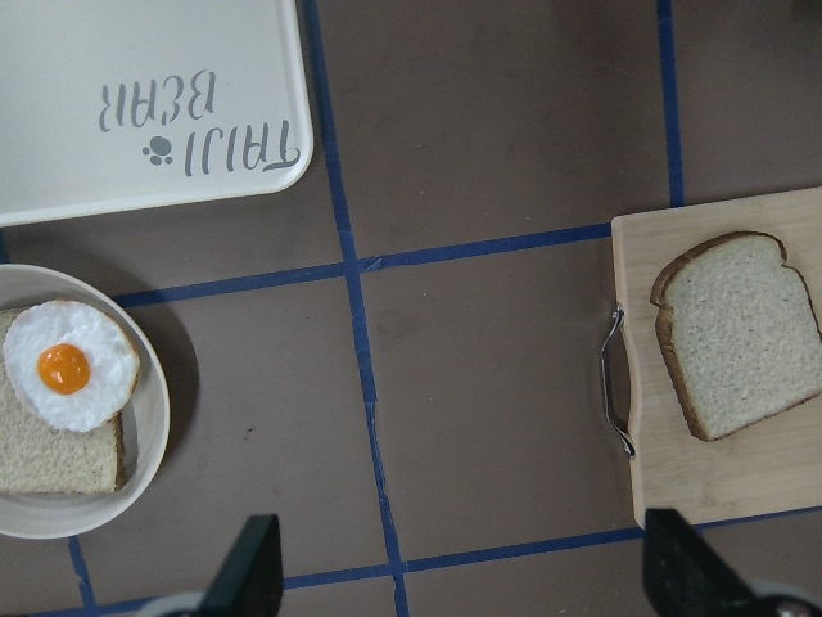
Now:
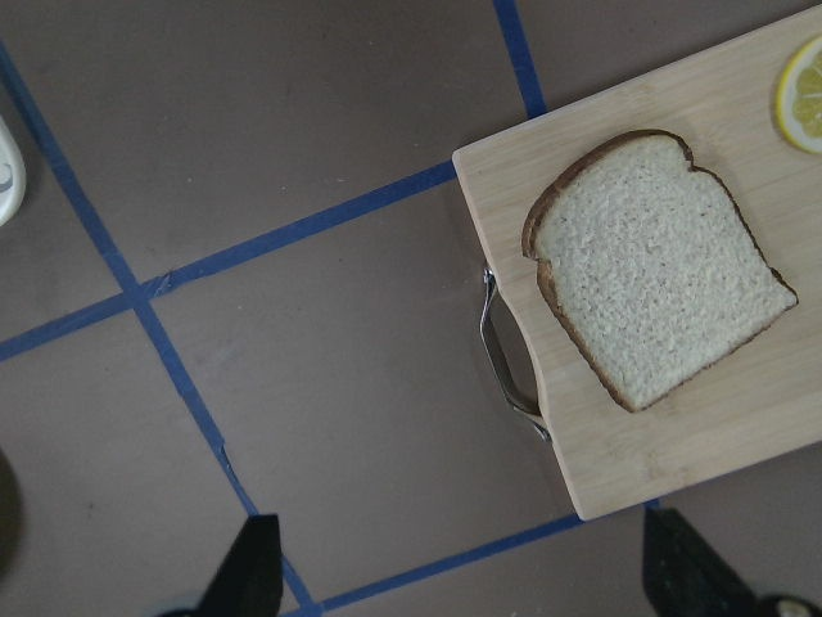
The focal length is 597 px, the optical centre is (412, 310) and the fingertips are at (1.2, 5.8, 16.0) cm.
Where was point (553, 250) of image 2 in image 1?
[676, 301]
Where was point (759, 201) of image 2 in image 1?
out of view
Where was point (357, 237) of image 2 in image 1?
[527, 262]
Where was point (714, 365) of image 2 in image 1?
[774, 416]
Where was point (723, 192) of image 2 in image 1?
[803, 286]
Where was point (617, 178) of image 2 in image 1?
[731, 259]
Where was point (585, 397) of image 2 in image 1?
[669, 424]
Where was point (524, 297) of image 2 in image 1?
[643, 333]
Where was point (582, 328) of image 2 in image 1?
[684, 364]
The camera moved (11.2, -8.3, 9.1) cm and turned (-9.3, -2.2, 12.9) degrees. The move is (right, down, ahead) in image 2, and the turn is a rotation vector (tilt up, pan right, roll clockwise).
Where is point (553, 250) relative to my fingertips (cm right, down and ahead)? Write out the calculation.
In image 1: (676, 301)
Lens distortion: small
Without the rotation = (676, 301) rotated by (9.3, 2.2, -12.9) degrees = (690, 138)
Disparity in x = 690 - 553 = 137 px
Pixels from centre = 690 - 412 = 278 px
Depth = (focal length * move right - pixels from centre * move ahead) / disparity = (597 * 11.2 - 278 * 9.1) / 137 = (6686.4 - 2529.8) / 137 = 4156.6 / 137 = 30.3 cm
Right of the camera = (x - centre x) * depth / focal length = (553 - 412) * 30.3 / 597 = 7.2 cm
Down from the camera = (y - centre y) * depth / focal length = (250 - 310) * 30.3 / 597 = -3.0 cm
From the fingertips = (right, down, depth) - fingertips = (7.2, -3.0, 30.3) - (1.2, 5.8, 16.0) = (6.0, -8.8, 14.3) cm
If I closed now, would that point be between the fingertips? no
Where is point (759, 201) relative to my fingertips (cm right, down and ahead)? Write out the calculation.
In image 1: out of view, so can't triangulate
Depth: about 30.9 cm
Right of the camera = (x - centre x) * depth / focal length = (759 - 412) * 30.9 / 597 = 18.0 cm
Down from the camera = (y - centre y) * depth / focal length = (201 - 310) * 30.9 / 597 = -5.6 cm
From the fingertips = (right, down, depth) - fingertips = (18.0, -5.6, 30.9) - (1.2, 5.8, 16.0) = (16.8, -11.4, 14.9) cm
If I closed now, would that point be between the fingertips? no
